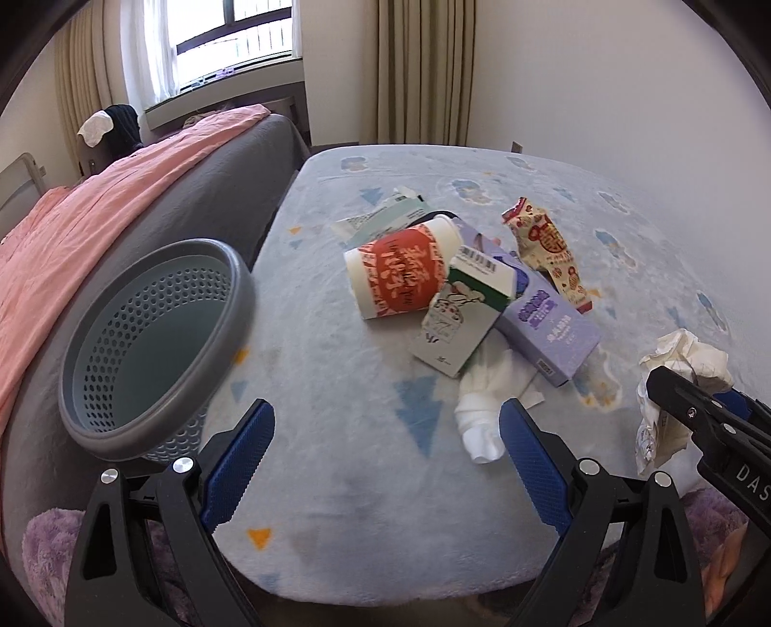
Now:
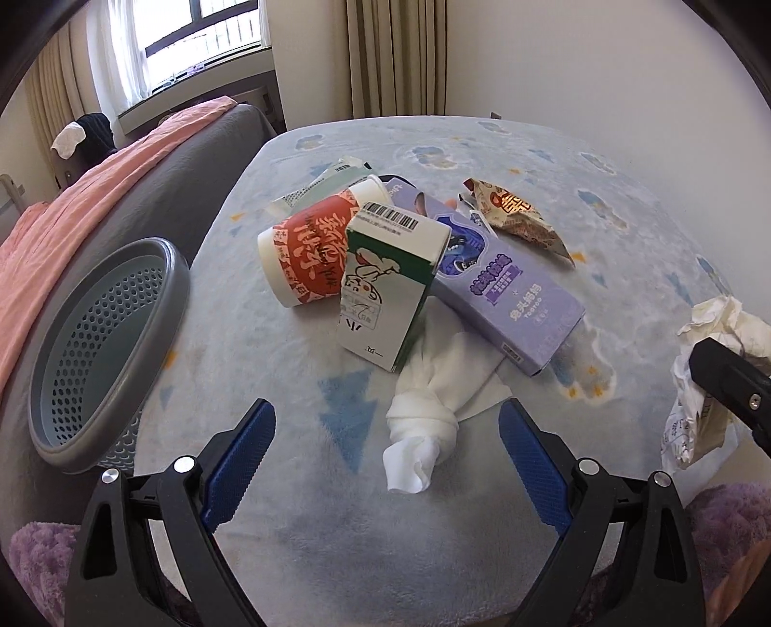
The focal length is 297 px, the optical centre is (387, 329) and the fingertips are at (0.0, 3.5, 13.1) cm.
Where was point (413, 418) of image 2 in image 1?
[480, 411]
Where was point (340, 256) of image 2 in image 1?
[420, 282]
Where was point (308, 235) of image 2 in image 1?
[394, 261]
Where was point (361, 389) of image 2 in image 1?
[429, 391]
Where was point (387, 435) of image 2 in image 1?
[454, 427]
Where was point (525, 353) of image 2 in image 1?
[557, 367]
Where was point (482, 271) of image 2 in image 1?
[527, 303]
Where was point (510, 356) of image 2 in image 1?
[542, 370]
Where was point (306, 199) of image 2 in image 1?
[371, 224]
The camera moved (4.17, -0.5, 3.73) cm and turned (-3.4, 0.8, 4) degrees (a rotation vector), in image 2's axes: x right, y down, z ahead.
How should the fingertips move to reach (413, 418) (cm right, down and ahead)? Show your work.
Same point in image 1: (480, 411)
Lens distortion: too large to triangulate
Estimated depth ≈ 12.2 cm
Right of the camera = (x - centre x) · depth / focal length = (413 - 387) · 12.2 / 297 = 1.1 cm
Down from the camera = (y - centre y) · depth / focal length = (418 - 329) · 12.2 / 297 = 3.7 cm
From the fingertips = (right, down, depth) - fingertips = (1.1, 3.7, 12.2) - (0.0, 3.5, 13.1) = (1.1, 0.2, -0.9) cm
Between the fingers? yes
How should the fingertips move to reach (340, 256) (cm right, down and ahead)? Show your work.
Same point in image 1: (420, 282)
Lens distortion: small
With the camera's turn undone = (420, 282) rotated by (3.4, -0.8, -4) degrees = (412, 262)
Parallax in x = 412 - 340 = 72 px
Pixels from centre = 412 - 387 = 25 px
Depth = (focal length · move right - pixels from centre · move ahead) / parallax = (297 · 4.17 - 25 · 3.73) / 72 = (1238.49 - 93.25) / 72 = 1145.24 / 72 = 15.9 cm
Right of the camera = (x - centre x) · depth / focal length = (340 - 387) · 15.9 / 297 = -2.5 cm
Down from the camera = (y - centre y) · depth / focal length = (256 - 329) · 15.9 / 297 = -3.9 cm
From the fingertips = (right, down, depth) - fingertips = (-2.5, -3.9, 15.9) - (0.0, 3.5, 13.1) = (-2.5, -7.4, 2.8) cm
Between the fingers? no
